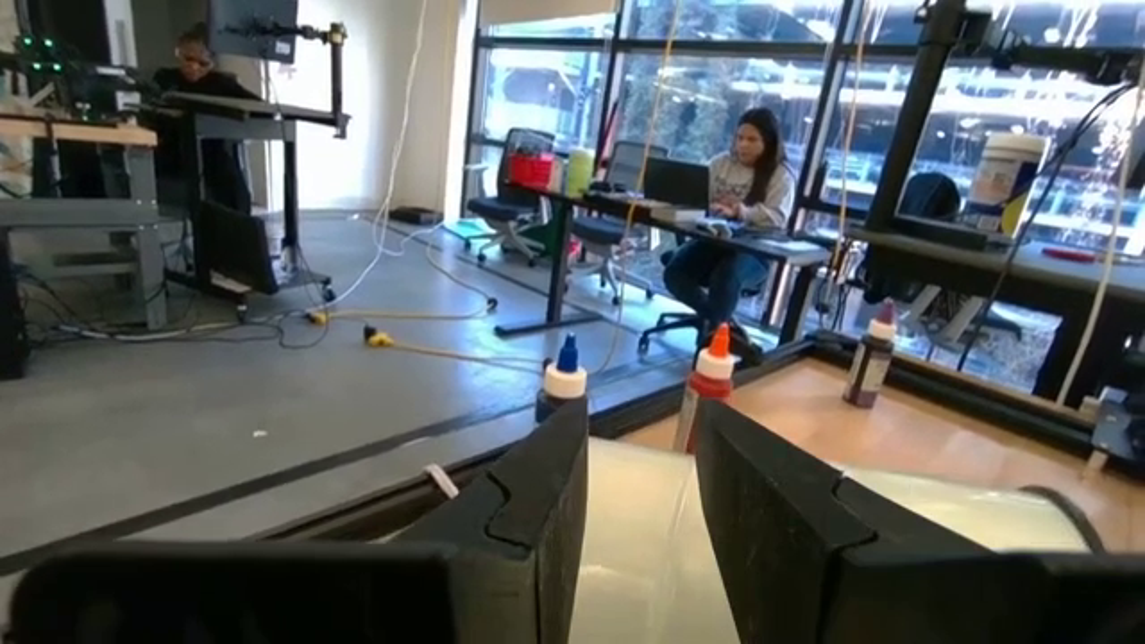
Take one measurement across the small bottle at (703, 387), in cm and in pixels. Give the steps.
Physical size ≈ 3.3 cm
Edges: (687, 381), (729, 398)
Apparent size = √((729 - 687)² + (398 - 381)²) = 45 px
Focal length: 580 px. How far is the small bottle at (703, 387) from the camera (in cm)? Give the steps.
Distance = focal length · physical size / apparent size = 580 · 3.3 / 45 = 42.5 cm
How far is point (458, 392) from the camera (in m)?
2.490
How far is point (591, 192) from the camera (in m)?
2.589
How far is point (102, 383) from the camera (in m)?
2.143
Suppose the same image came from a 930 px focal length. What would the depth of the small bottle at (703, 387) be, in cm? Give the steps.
Distance = focal length · physical size / apparent size = 930 · 3.3 / 45 = 68.2 cm
